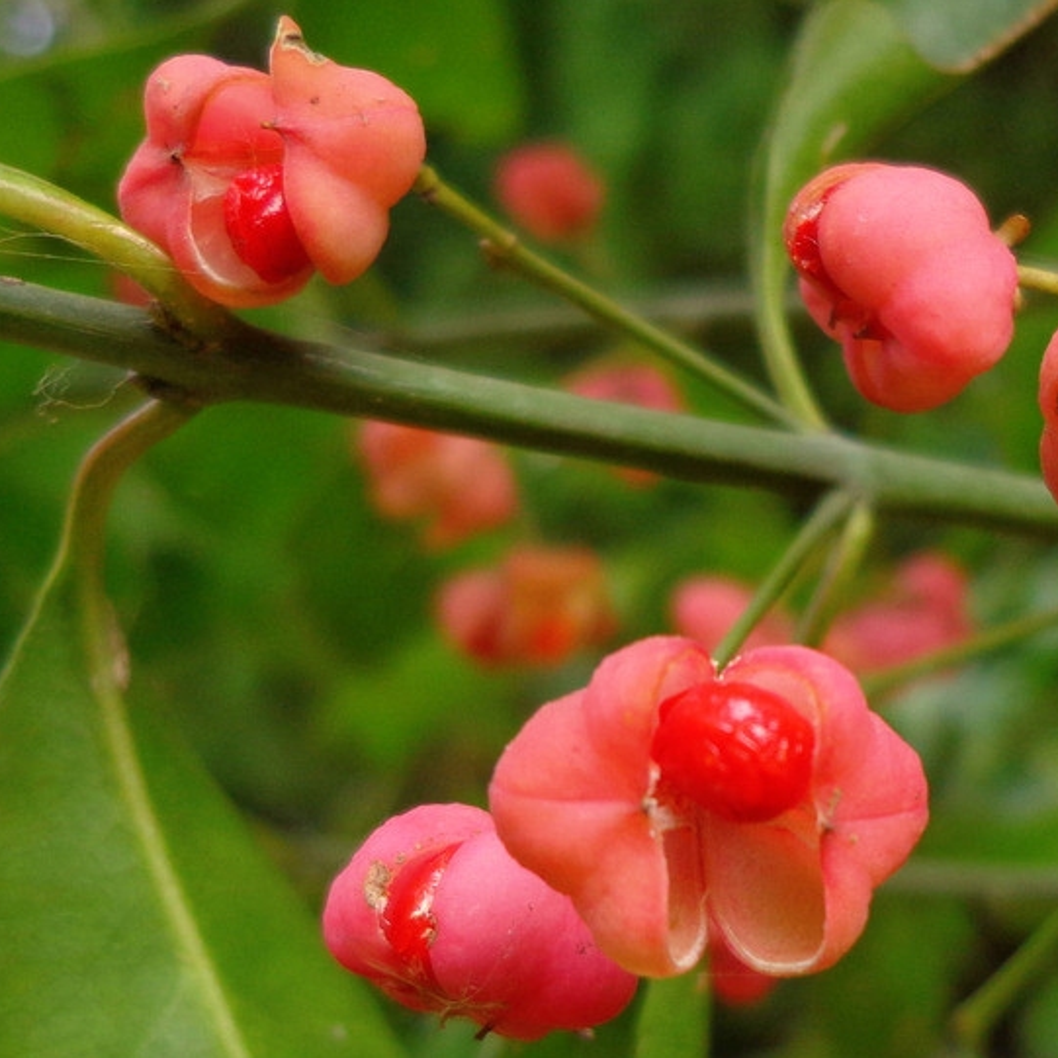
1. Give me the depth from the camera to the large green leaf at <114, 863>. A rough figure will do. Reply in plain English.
Its depth is about 0.09 m.
